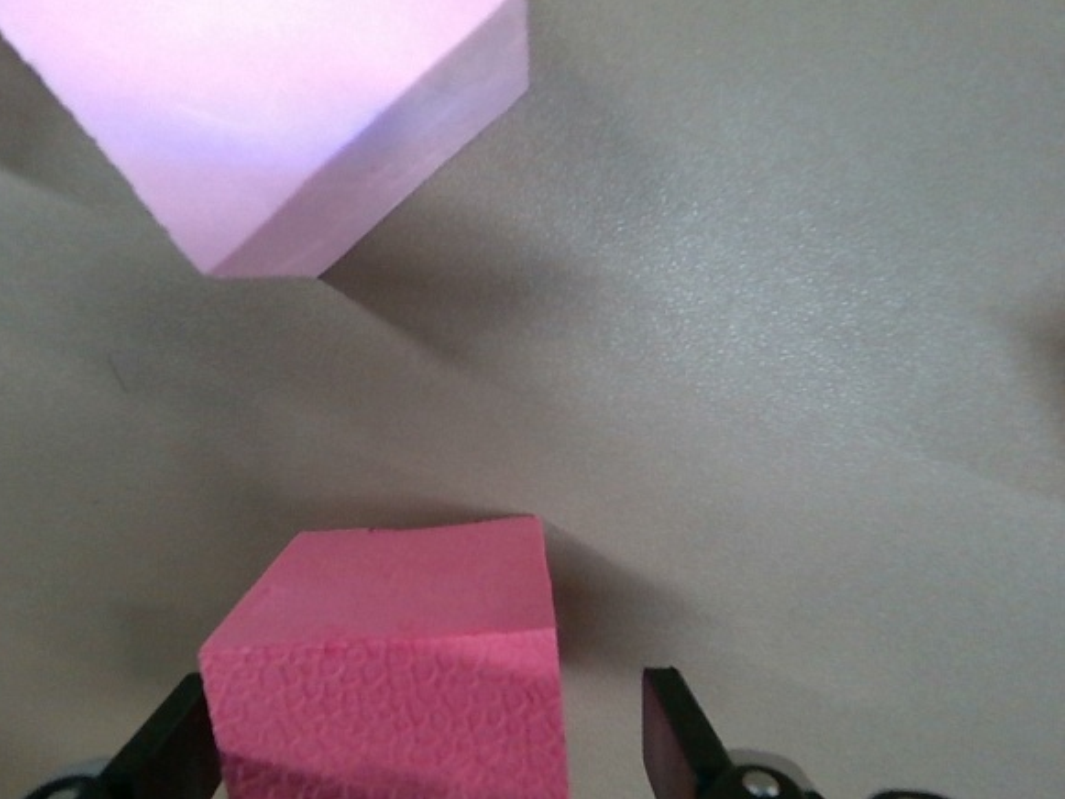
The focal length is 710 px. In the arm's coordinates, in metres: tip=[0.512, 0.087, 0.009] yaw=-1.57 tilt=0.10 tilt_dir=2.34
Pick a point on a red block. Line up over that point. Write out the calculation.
Red block: pixel (387, 697)
Where the gripper would land: (435, 682)
Offset right in the image ≈ -0.001 m
Offset up in the image ≈ 0.025 m (measured parallel to the ground, though from here the point appears below the landing spot)
Image right, in the arm's axes = (cos(yaw), sin(yaw)) = (cos(-1.57), sin(-1.57)) = (0.001, -1.000)
Image up, in the arm's axes = (-sin(yaw), cos(yaw)) = (1.000, 0.001)
Move = offset right × image right + offset up × image up = -0.001 × (0.001, -1.000) + 0.025 × (1.000, 0.001) = (0.025, 0.001) m
Goal = tip + move = (0.512, 0.087) + (0.025, 0.001) = (0.537, 0.088) m
Length of the move = √(0.025² + 0.001²) = 0.025 m
Already lined up (within 0.02 m)? 0.025 ≥ 0.02, so no
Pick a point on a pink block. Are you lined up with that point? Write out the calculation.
Pink block: pixel (259, 110)
Where the gripper would land: (435, 682)
Offset right in the image ≈ -0.016 m
Offset up in the image ≈ 0.114 m
Image right, in the arm's axes = (cos(yaw), sin(yaw)) = (cos(-1.57), sin(-1.57)) = (0.001, -1.000)
Image up, in the arm's axes = (-sin(yaw), cos(yaw)) = (1.000, 0.001)
Move = offset right × image right + offset up × image up = -0.016 × (0.001, -1.000) + 0.114 × (1.000, 0.001) = (0.114, 0.016) m
Goal = tip + move = (0.512, 0.087) + (0.114, 0.016) = (0.626, 0.103) m
Length of the move = √(0.114² + 0.016²) = 0.115 m
Lined up (within 0.02 m)? 0.115 ≥ 0.02, so no
